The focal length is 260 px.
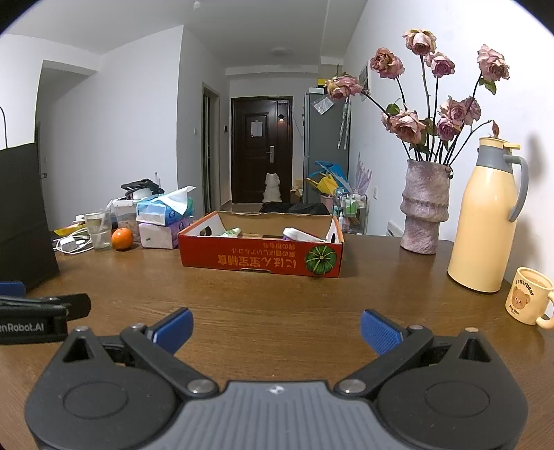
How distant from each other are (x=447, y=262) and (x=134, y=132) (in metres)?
3.26

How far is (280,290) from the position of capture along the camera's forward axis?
443 mm

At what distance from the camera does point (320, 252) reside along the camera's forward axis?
1.539 feet

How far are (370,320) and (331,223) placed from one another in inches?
22.23

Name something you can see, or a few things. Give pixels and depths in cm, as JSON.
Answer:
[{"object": "wooden tabletop", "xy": [277, 297], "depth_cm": 42.0}, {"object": "rough ceramic vase", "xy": [424, 207], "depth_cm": 55.9}]

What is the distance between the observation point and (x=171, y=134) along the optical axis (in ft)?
8.35

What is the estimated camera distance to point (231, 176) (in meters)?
4.83

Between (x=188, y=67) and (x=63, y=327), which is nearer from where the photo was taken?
(x=63, y=327)

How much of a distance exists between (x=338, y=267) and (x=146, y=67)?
3.32 m

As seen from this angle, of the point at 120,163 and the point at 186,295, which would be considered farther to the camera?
the point at 120,163

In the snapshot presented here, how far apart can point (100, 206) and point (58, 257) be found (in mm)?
2958

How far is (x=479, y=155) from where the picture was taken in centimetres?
38.2

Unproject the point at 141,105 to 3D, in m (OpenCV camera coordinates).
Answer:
(-1.631, -1.733, 2.404)

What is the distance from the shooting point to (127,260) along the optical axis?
1.799ft

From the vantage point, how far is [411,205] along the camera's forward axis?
0.59 metres

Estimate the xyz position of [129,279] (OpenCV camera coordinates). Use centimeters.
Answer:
(-30.0, 5.9, 45.9)

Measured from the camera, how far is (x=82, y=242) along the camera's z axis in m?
0.64

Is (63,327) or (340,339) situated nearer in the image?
(63,327)
